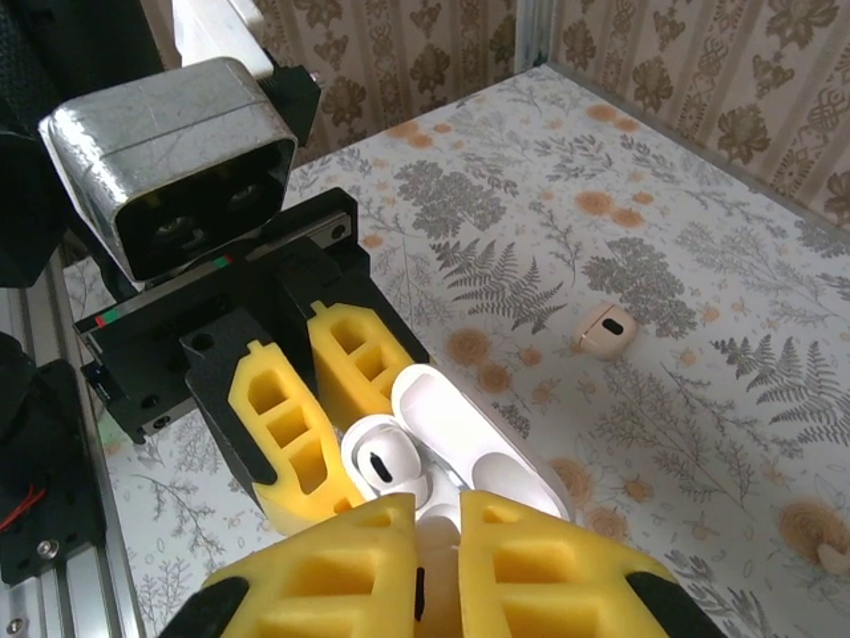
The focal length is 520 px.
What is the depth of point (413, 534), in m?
0.074
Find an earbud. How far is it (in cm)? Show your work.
Location: (388, 459)
Edge pixels: (365, 436), (427, 498)
Apparent size = √((427 - 365)² + (498 - 436)²) = 88 px
Actual size ≈ 2.3 cm
Distance from the camera = focal length × actual size / apparent size = 520 × 2.3 / 88 = 13.6 cm
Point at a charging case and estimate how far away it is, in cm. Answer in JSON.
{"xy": [476, 444], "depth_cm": 13.1}
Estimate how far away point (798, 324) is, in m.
0.464
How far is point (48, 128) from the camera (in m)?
0.095
